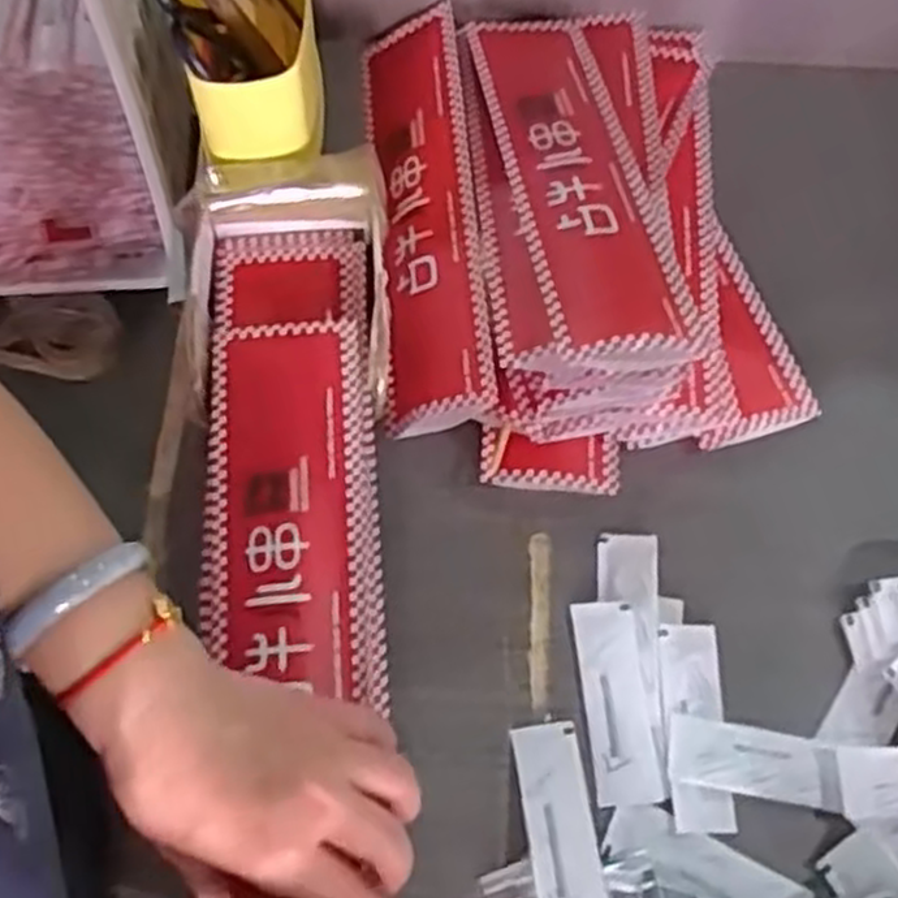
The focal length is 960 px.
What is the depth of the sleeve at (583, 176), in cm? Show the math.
Edge pixels: (537, 20), (636, 372)
Physical span ≈ 20.6 cm
Span in the image = √((636 - 537)² + (372 - 20)²) = 366 px
Distance from the camera = focal length × physical span / span in the image = 960 × 20.6 / 366 = 54.0 cm
